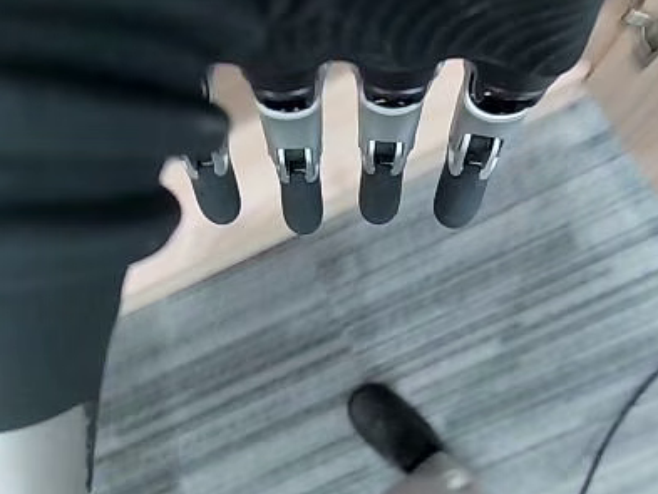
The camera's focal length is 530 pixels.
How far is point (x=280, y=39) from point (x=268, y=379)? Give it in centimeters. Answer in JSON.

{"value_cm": 57.3}

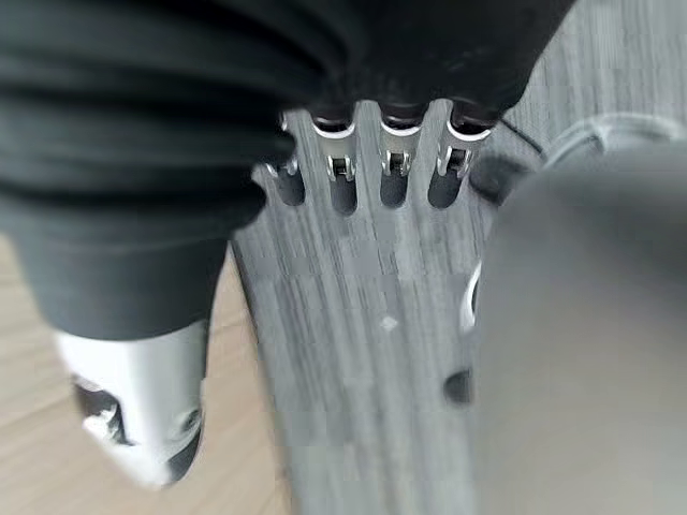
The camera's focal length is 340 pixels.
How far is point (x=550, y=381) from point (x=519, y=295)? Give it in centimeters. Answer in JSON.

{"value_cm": 4.1}

